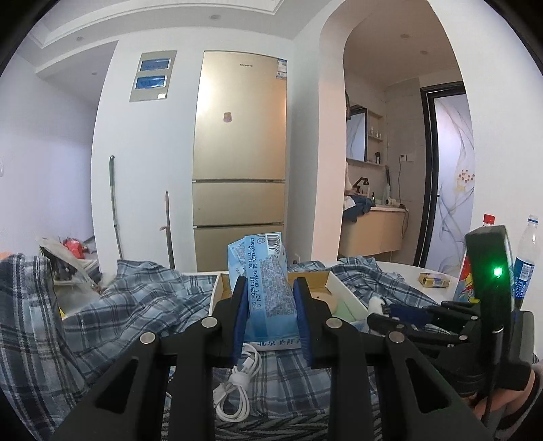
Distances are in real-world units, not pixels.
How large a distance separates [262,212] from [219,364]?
1.136 metres

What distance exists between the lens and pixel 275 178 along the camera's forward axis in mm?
1171

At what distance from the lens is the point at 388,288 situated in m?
0.381

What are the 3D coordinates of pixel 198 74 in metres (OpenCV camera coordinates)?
(-0.595, -1.264, 1.285)

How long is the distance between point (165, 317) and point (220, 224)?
0.879 metres

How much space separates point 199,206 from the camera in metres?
1.072

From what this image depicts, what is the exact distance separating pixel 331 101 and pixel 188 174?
119.8 centimetres

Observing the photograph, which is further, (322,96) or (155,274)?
(322,96)

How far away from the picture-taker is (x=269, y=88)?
1031 millimetres

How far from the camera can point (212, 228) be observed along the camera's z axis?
111.9 cm

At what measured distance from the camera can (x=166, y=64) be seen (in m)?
1.161

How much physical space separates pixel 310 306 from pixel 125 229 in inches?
69.22

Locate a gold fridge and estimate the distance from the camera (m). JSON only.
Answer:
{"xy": [239, 170], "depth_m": 1.096}

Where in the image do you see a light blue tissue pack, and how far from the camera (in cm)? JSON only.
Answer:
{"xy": [268, 288], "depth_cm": 11.3}

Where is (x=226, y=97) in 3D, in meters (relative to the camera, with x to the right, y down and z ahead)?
(-0.249, -0.728, 0.972)

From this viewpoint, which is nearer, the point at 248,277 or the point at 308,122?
the point at 248,277

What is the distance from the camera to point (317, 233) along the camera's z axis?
1435 millimetres

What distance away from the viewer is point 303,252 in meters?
1.574

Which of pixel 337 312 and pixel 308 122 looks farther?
pixel 308 122
